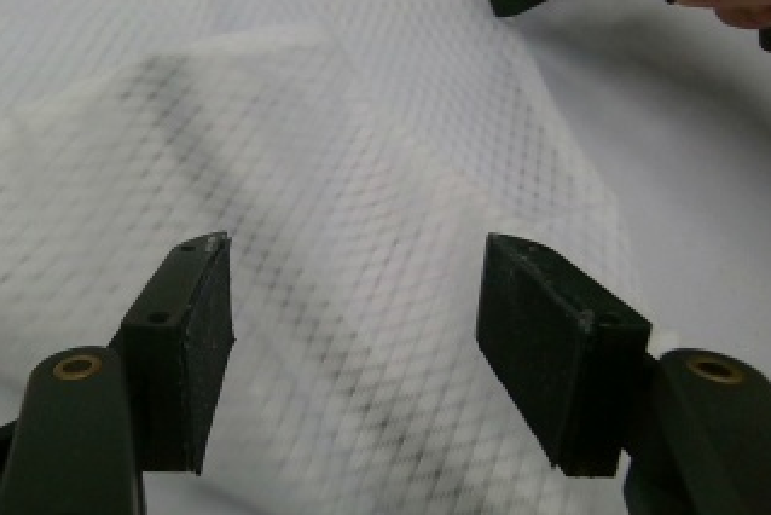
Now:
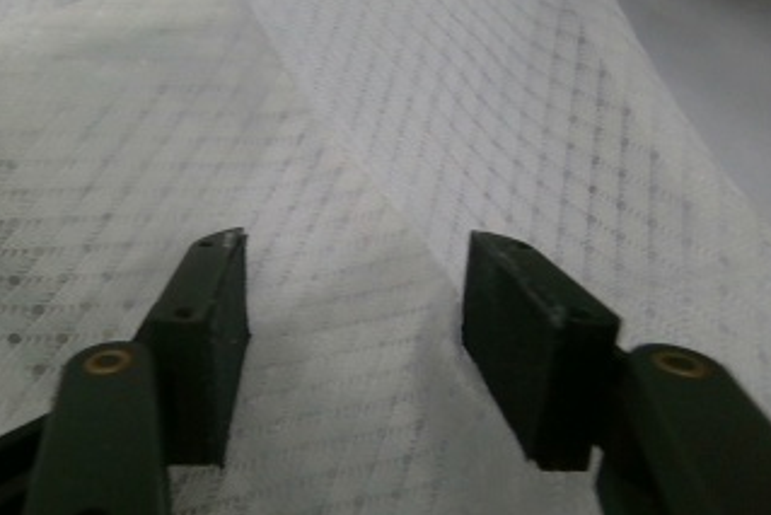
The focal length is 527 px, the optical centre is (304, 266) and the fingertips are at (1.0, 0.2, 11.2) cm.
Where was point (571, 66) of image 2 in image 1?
[512, 105]
